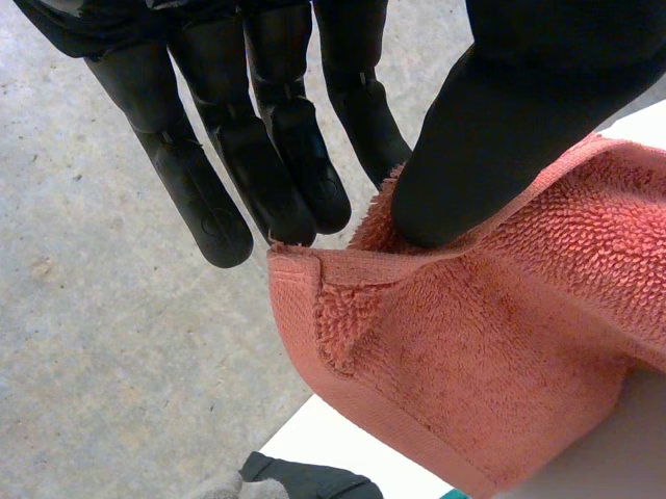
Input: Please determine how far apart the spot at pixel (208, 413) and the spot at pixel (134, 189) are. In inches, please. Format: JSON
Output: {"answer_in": 14.1}
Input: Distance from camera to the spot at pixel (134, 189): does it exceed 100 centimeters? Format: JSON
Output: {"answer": false}
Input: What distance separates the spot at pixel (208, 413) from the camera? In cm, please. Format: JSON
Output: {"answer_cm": 61.7}
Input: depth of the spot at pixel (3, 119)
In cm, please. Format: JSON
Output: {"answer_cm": 56.9}
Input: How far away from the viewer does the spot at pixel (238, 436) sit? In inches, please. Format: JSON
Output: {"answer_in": 24.7}
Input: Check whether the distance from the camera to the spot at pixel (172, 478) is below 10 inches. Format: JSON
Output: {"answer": false}
